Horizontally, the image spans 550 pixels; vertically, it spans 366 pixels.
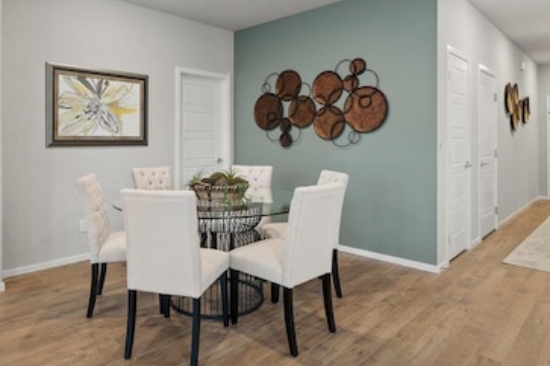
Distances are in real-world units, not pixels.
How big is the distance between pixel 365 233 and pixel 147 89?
273cm

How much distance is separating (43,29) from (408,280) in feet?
12.7

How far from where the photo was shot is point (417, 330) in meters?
2.74

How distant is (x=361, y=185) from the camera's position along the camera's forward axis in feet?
14.0

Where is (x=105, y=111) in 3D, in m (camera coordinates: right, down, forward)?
(-1.73, -0.73, 3.93)

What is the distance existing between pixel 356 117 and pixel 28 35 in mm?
3187

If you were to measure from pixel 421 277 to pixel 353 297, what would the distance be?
0.82 m

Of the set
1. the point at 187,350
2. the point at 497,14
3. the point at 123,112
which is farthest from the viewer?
the point at 497,14

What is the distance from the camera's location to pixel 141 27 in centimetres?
417

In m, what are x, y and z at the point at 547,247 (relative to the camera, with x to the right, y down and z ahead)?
(2.83, 0.64, 4.82)

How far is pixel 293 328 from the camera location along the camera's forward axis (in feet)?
7.67

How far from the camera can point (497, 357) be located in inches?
97.2

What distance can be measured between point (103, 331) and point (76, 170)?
1854 mm

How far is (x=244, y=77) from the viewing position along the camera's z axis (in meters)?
5.26

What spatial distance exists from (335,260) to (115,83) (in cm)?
273

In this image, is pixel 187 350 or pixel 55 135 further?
pixel 55 135

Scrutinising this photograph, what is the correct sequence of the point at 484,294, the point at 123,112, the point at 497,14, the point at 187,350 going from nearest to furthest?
the point at 187,350
the point at 484,294
the point at 123,112
the point at 497,14

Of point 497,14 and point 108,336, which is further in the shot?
point 497,14

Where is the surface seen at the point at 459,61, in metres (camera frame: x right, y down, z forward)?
(1.80, -1.23, 4.21)

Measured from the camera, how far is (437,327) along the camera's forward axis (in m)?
2.80

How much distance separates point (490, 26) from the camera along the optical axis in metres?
5.18

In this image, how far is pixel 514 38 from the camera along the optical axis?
618 cm
